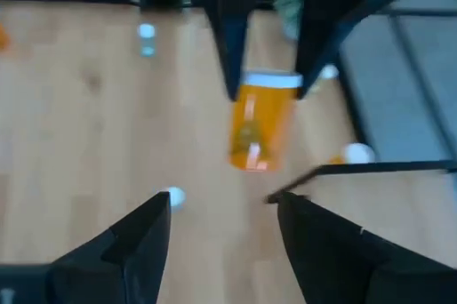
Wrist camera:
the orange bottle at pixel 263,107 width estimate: 0.039 m
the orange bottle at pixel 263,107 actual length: 0.069 m
